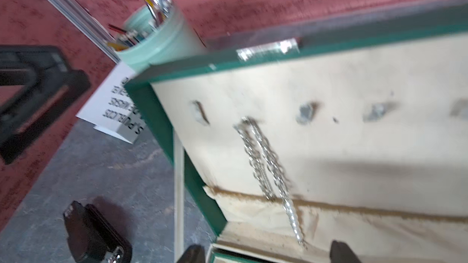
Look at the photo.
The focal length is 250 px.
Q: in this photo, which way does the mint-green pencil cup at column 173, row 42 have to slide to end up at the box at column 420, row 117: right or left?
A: Right.
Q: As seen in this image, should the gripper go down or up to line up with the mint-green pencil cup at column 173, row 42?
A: Up.
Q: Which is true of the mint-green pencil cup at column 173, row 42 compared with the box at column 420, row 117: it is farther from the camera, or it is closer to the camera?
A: Farther.
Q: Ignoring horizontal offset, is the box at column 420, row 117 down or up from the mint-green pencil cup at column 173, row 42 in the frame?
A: Down.
